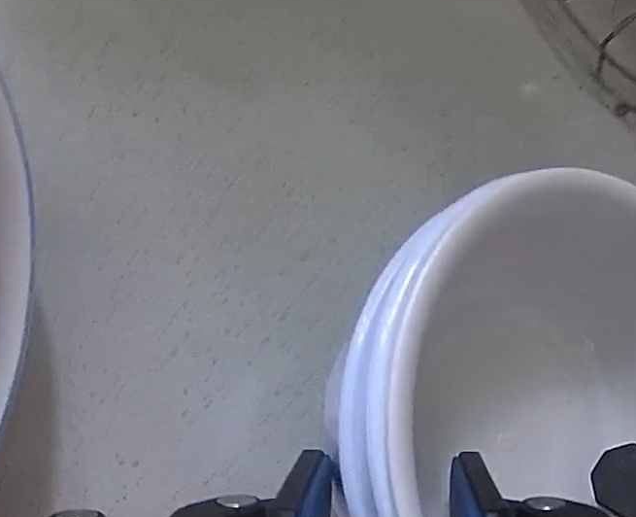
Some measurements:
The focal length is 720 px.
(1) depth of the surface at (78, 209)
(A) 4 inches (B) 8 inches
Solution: (B) 8 inches
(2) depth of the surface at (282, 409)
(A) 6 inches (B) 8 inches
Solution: (B) 8 inches
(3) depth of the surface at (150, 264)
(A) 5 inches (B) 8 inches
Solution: (B) 8 inches
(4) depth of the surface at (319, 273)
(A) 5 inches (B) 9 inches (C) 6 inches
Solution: (B) 9 inches
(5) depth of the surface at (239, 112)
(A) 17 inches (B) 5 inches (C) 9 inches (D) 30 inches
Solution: (C) 9 inches
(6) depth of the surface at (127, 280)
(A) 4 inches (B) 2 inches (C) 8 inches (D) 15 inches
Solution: (C) 8 inches
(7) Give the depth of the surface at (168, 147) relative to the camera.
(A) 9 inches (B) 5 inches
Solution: (A) 9 inches
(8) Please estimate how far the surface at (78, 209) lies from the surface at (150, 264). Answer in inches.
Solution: 1 inch
